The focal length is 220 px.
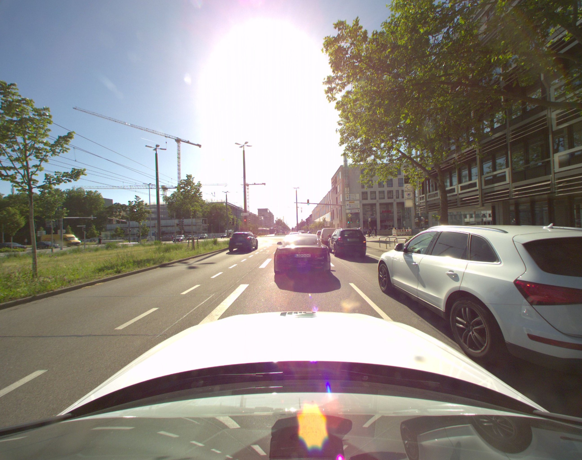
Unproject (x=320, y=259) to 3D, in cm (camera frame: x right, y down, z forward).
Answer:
(80, 97, 696)

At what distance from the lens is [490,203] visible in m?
19.7

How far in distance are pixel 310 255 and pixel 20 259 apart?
61.4ft

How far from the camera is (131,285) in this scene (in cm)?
656

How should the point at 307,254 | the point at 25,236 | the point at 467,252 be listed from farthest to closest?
the point at 25,236, the point at 307,254, the point at 467,252

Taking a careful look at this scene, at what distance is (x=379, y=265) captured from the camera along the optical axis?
5.81 meters

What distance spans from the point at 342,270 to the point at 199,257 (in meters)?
9.11

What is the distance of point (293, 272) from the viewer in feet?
22.7

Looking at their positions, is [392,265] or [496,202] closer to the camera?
[392,265]

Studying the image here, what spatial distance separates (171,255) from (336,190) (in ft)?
223

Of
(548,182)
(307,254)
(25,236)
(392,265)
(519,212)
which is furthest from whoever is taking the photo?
(25,236)

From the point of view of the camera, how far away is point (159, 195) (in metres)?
32.1

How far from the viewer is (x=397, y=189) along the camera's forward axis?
65.5 metres

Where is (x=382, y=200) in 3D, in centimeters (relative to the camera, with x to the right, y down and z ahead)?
(2649, -835, 6565)

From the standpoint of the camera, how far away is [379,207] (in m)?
65.7

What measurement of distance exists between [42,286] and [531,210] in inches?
1148

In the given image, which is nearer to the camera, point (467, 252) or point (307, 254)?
point (467, 252)

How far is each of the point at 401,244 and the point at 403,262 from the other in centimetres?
40

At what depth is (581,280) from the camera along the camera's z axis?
6.35ft

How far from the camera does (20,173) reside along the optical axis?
6.46 metres

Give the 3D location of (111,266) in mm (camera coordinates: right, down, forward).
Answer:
(-7369, 1504, 8744)

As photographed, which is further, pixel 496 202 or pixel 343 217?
pixel 343 217

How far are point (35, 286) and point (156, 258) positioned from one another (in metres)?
7.03
